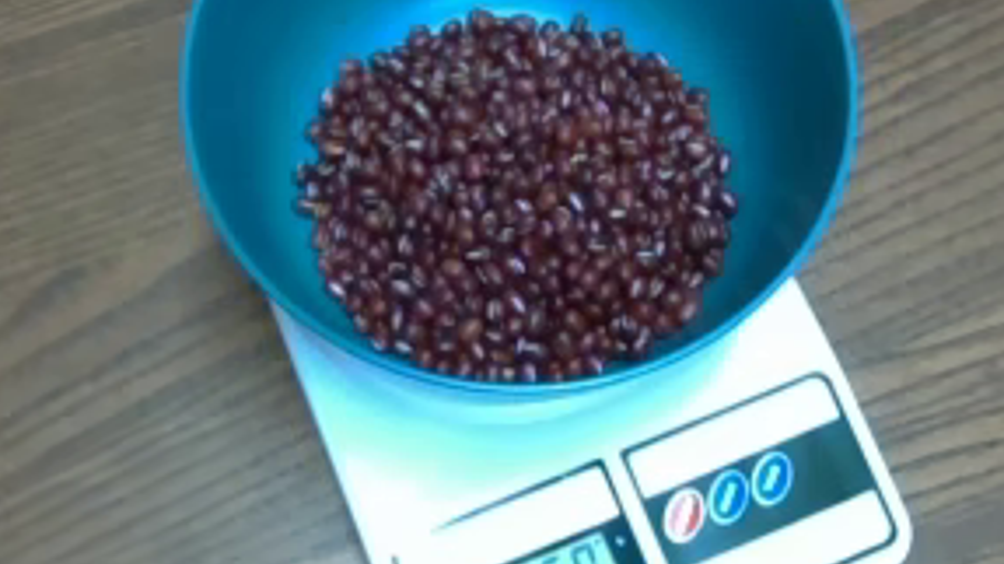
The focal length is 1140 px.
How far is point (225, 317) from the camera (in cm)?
37.1
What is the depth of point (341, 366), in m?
0.34
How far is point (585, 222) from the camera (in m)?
0.31
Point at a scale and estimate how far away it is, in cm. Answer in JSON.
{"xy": [610, 527], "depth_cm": 33.2}
